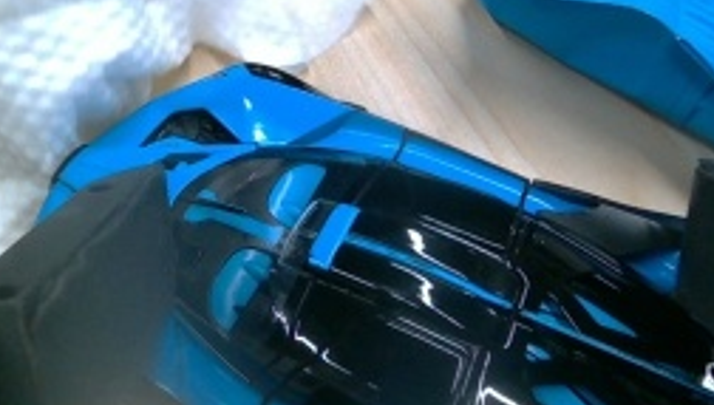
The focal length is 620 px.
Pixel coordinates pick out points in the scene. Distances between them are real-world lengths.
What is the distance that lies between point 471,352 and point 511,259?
0.016m

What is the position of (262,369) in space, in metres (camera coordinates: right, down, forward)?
(-0.014, 0.025, 0.095)

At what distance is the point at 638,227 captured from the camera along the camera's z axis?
0.102 metres

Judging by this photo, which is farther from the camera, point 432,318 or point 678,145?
point 678,145

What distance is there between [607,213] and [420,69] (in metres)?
0.069

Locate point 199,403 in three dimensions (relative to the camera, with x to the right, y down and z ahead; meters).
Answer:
(-0.024, 0.030, 0.096)

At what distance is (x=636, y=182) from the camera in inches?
5.41

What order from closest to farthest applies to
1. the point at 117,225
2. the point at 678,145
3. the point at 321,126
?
the point at 117,225 → the point at 321,126 → the point at 678,145

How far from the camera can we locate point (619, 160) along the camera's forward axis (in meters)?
0.140

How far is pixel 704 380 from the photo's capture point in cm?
8.7

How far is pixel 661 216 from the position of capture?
0.104 metres

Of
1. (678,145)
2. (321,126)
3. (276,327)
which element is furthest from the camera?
(678,145)

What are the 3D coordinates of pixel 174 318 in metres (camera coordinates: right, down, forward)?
(-0.029, 0.019, 0.102)

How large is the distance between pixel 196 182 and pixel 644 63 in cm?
9.7

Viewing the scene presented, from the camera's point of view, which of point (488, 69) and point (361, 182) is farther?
point (488, 69)

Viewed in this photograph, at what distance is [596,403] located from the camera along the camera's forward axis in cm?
8.5

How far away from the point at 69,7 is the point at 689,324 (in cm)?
12.4

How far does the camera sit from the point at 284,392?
0.306 ft

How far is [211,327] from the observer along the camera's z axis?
0.100m

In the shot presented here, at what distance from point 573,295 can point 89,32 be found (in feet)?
0.339

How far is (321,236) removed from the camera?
9.5 centimetres

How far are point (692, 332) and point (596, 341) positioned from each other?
14 mm

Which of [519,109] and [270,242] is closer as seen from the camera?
[270,242]
